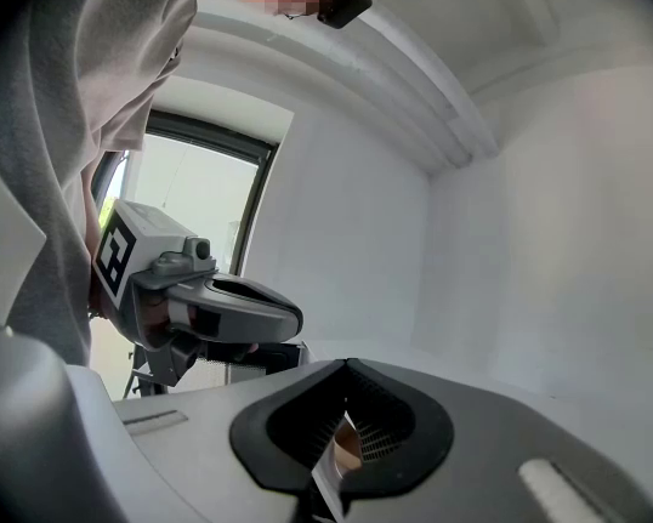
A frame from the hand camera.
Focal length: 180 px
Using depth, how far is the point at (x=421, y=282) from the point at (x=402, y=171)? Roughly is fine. 28 inches.
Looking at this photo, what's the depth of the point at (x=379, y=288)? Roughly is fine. 37 inches.
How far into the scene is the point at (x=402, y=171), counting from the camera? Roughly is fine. 40 inches.
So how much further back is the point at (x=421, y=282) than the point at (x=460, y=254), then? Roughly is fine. 8 inches.
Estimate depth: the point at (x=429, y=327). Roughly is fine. 39 inches.
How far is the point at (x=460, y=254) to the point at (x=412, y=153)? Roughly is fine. 28 inches.
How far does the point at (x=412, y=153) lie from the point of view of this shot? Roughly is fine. 40 inches.
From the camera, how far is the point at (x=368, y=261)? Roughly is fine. 35 inches.
